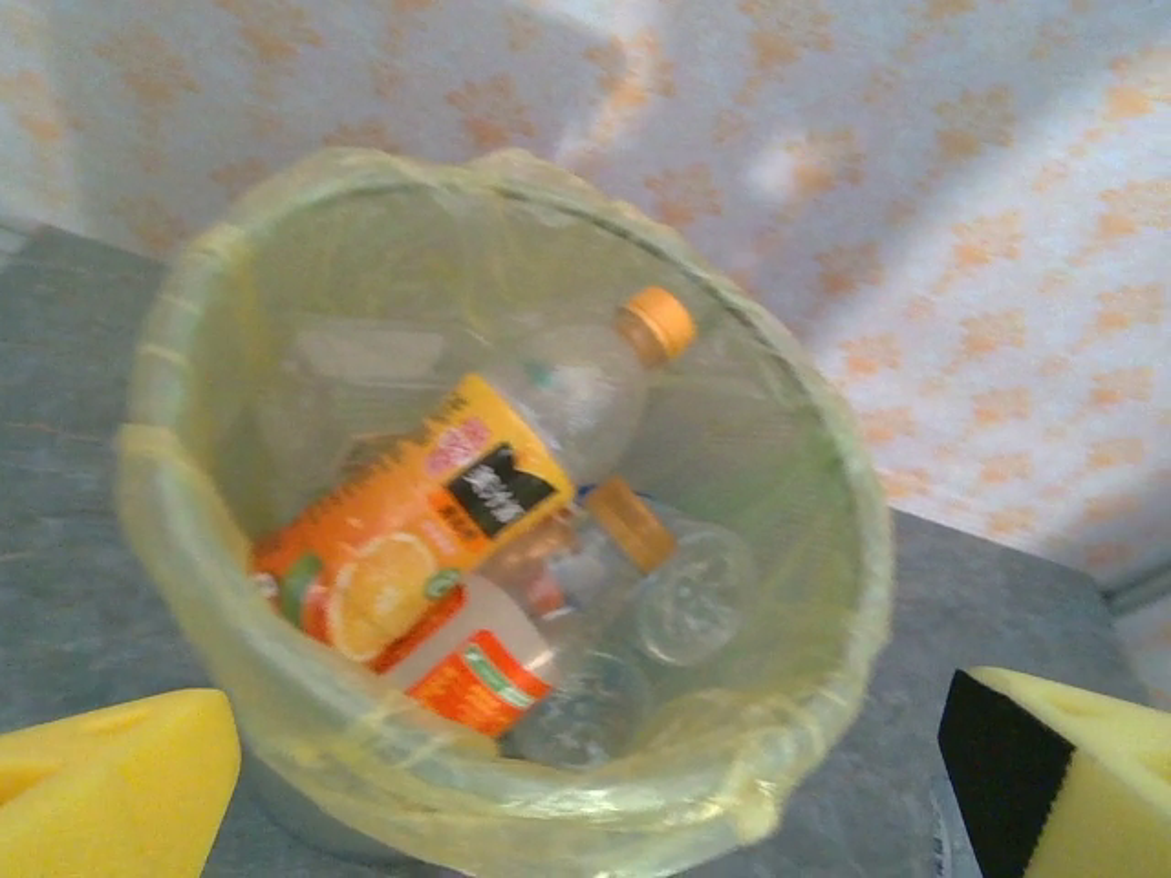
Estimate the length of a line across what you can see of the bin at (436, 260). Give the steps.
Actual size ≈ 24.0 cm
Edge pixels: (140, 342), (857, 709)
Size in pixels = sqrt((857 - 140)^2 + (709 - 342)^2) = 805 px
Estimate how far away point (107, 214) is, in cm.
54.4
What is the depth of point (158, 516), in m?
0.179
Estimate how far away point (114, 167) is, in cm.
51.5
